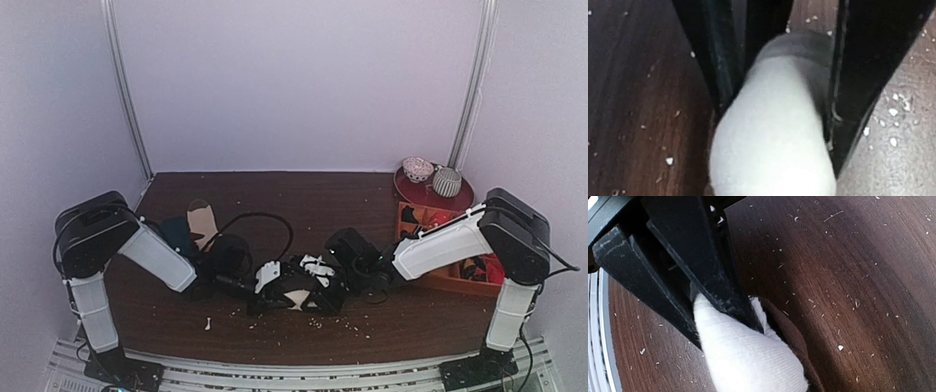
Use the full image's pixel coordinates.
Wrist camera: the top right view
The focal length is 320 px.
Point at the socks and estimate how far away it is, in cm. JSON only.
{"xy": [772, 168], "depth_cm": 7.6}
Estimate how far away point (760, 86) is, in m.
0.093
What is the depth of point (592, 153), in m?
0.121
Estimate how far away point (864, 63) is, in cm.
7.1
